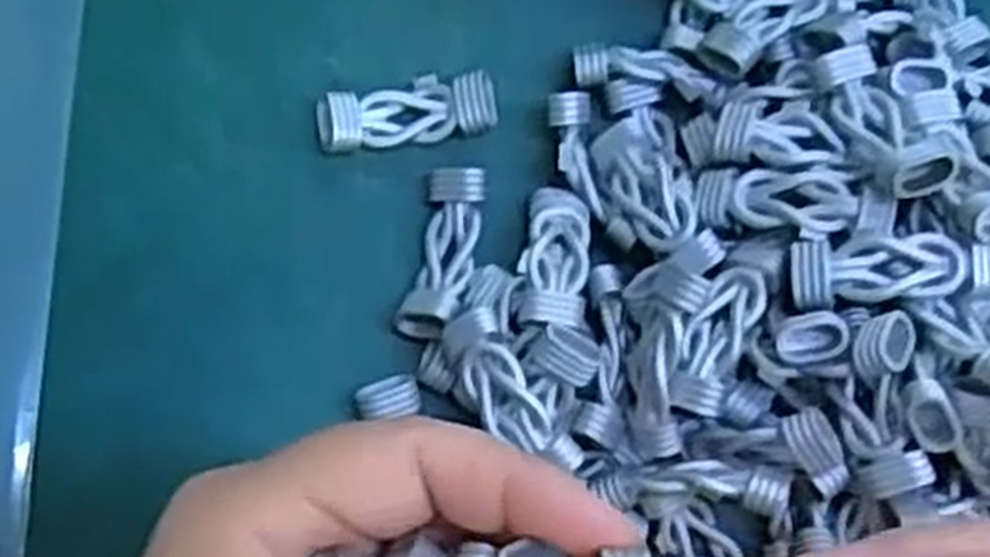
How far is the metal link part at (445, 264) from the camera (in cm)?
30.7
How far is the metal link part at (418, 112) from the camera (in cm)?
31.5
